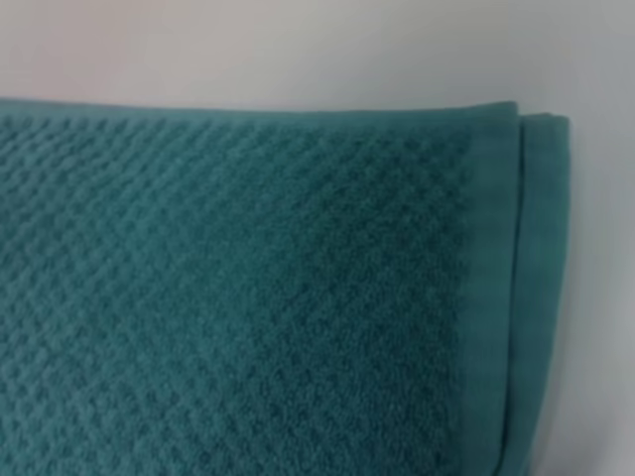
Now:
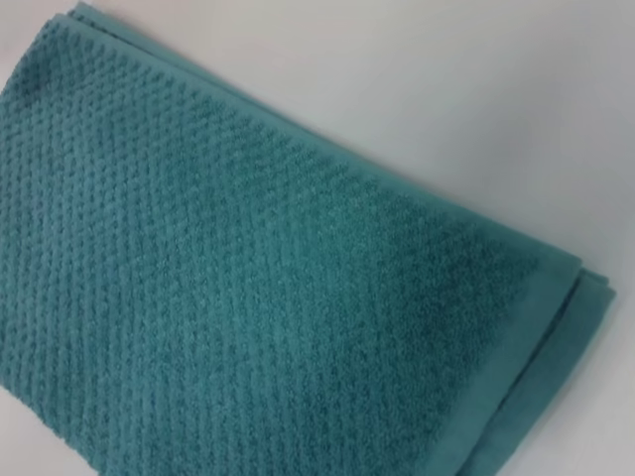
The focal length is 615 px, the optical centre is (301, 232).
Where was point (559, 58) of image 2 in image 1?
[405, 34]
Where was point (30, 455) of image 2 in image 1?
out of view
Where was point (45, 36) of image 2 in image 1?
out of view
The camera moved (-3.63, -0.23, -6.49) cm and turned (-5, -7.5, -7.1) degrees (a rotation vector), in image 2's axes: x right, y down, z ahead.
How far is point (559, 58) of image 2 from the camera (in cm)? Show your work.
In image 1: (405, 34)
Lens distortion: small
Corrected for the turn = (405, 34) rotated by (5, 7.5, 7.1) degrees = (524, -14)
Disparity in y = -14 − 58 = -72 px
Pixels from centre = -14 − 232 = -246 px
Depth = (focal length × move down − pixels from centre × move ahead) ÷ disparity = (615 × (-0.23) − (-246) × (-6.49)) ÷ (-72) = (-141.45 − 1596.54) ÷ (-72) = -1737.99 ÷ (-72) = 24.1 cm
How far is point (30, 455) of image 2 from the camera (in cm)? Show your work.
In image 1: out of view, so can't triangulate
Estimated depth ≈ 27.4 cm
